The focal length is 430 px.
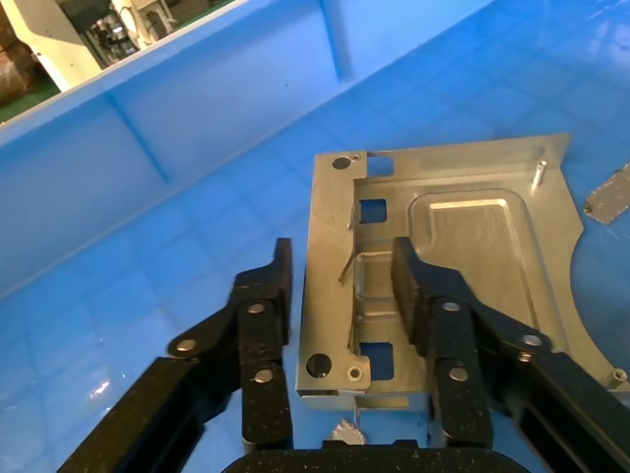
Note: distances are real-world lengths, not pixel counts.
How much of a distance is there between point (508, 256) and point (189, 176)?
157mm

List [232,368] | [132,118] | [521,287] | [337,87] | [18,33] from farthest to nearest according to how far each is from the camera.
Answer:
[18,33], [337,87], [132,118], [521,287], [232,368]

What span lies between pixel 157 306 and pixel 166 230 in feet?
0.142

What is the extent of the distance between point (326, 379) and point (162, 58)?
150 millimetres

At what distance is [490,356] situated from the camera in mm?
108

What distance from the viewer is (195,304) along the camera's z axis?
0.181 metres

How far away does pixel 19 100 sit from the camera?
5.540 ft

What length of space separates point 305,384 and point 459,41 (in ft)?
0.718

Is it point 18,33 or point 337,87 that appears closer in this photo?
point 337,87

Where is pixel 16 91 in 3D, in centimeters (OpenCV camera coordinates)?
(-117.6, -57.1, 167.5)

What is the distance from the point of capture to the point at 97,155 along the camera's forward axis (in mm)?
193

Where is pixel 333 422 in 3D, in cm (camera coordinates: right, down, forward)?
(0.6, 6.2, 14.3)

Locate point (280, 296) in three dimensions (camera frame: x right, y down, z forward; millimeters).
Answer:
(-10, 18, 128)

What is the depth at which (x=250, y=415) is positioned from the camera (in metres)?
0.084

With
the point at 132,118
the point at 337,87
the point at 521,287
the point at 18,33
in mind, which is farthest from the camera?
the point at 18,33

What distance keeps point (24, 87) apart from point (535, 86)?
6.561ft

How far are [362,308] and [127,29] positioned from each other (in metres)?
1.433

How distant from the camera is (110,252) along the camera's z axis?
0.211m

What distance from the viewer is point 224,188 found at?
8.67 inches

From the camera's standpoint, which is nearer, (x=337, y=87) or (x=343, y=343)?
(x=343, y=343)

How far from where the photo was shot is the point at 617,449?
0.240ft

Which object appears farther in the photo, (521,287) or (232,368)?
(521,287)

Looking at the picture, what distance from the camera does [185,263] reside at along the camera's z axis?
196mm
